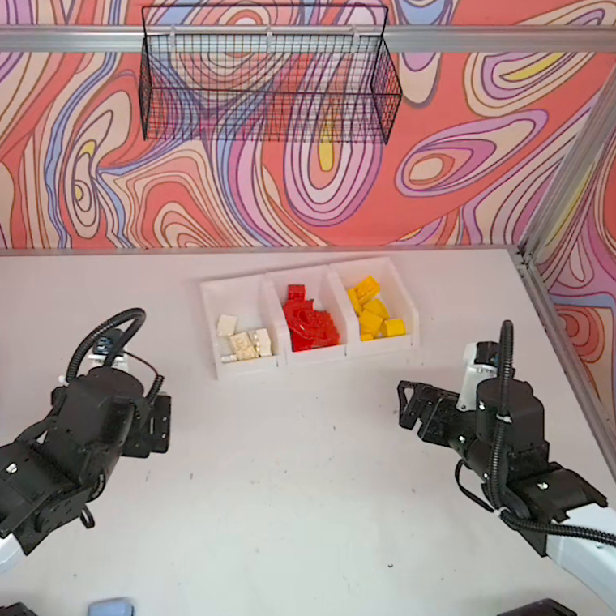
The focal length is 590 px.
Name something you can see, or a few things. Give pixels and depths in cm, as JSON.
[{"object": "white lego brick held", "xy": [242, 345], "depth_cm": 106.8}, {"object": "blue eraser block", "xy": [99, 611], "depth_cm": 78.3}]
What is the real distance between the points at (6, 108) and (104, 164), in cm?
19.5
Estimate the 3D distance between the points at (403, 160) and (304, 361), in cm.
44.4
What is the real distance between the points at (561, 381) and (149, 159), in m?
0.85
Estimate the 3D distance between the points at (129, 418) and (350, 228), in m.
0.81
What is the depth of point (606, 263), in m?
1.05
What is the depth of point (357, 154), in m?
1.14
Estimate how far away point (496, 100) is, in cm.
104.9
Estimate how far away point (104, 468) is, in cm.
56.8
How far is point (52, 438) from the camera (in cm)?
54.9
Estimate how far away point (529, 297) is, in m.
1.20
